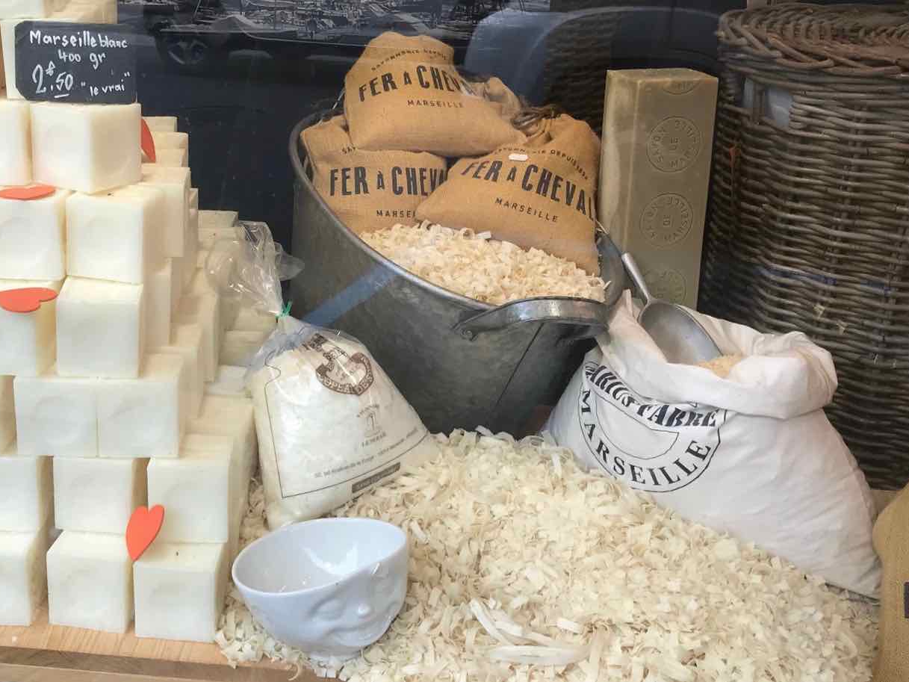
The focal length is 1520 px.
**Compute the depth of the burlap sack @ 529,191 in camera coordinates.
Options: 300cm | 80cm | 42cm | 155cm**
155cm

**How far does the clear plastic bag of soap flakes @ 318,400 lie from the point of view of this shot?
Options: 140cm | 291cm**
140cm

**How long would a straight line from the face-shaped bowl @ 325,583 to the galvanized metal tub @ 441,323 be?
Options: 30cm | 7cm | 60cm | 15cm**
30cm

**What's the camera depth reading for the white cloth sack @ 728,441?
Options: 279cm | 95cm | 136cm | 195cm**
136cm

